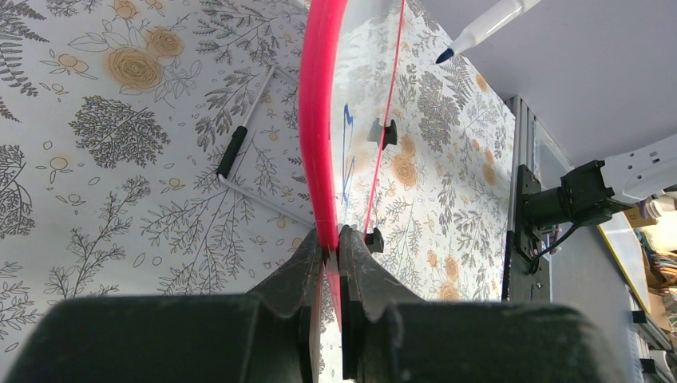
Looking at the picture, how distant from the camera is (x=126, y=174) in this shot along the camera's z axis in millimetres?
251

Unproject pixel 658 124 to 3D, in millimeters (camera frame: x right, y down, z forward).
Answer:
(703, -158, 750)

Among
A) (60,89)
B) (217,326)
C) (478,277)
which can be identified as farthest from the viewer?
(478,277)

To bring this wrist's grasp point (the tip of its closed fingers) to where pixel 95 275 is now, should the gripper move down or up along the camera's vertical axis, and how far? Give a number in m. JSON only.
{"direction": "down", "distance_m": 0.034}

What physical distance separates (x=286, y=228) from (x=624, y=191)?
0.48 metres

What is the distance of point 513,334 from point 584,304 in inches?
31.80

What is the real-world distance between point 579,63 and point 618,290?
53.7 centimetres

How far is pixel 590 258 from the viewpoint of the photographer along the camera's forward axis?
75.6 cm

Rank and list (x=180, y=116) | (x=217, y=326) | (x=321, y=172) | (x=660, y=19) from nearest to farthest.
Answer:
(x=217, y=326) < (x=321, y=172) < (x=180, y=116) < (x=660, y=19)

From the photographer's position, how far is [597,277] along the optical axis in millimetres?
751

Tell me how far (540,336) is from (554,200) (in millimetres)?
643

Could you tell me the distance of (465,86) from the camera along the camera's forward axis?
63.9 centimetres

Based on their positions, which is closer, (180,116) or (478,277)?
(180,116)

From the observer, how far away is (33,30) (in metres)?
0.24

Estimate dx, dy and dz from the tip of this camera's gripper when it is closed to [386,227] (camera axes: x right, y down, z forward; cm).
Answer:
(5.5, 1.9, 24.9)

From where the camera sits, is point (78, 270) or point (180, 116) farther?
point (180, 116)

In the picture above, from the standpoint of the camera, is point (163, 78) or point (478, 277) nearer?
point (163, 78)

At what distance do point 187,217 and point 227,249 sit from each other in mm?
40

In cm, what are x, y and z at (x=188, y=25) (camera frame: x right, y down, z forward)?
(-14.2, -15.9, 32.0)

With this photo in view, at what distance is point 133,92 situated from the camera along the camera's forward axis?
272mm

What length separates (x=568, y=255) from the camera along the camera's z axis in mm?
689

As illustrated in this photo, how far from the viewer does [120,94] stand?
26.5 cm

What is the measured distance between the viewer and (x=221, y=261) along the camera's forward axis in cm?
27.4

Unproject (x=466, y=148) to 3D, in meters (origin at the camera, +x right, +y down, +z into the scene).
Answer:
(0.211, -0.077, 0.570)

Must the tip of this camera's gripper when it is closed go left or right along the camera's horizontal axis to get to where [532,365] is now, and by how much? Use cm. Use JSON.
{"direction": "right", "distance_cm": 1.9}

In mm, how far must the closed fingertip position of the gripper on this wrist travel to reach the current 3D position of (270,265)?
164

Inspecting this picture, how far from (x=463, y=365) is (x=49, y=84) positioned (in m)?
0.31
